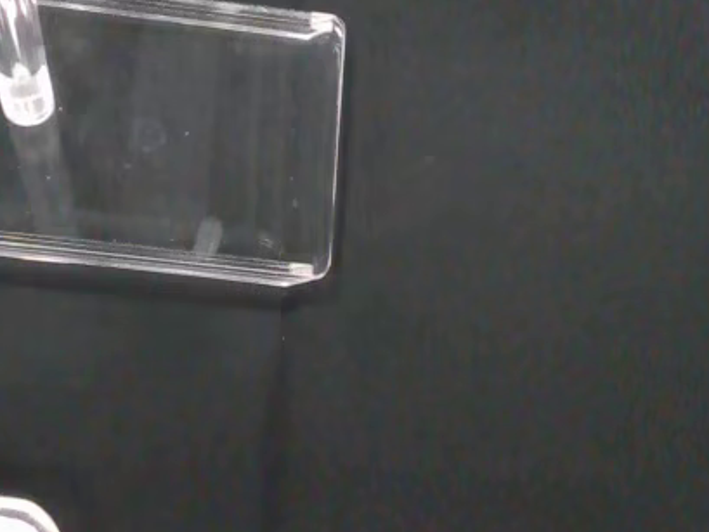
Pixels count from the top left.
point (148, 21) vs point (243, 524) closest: point (243, 524)
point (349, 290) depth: 33.3cm
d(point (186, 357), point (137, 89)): 9.2cm
